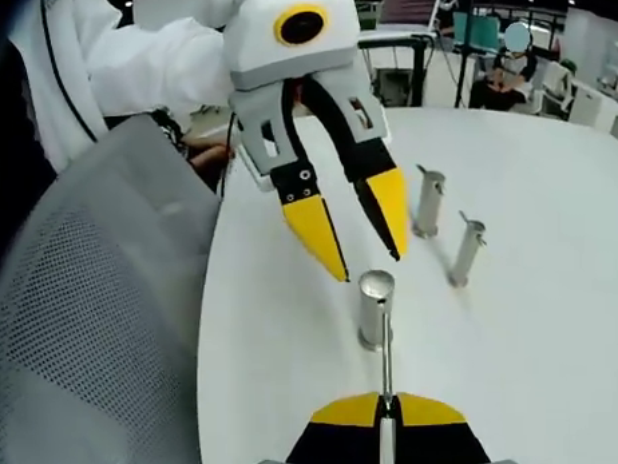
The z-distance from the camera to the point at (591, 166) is 0.351 m.
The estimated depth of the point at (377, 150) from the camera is 0.152 m.
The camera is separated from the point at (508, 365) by 0.147 m.
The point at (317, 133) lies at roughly 0.493 m from the camera.
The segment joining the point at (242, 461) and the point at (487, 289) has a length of 0.233 m.
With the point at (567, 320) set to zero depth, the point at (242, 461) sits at -0.021 m.
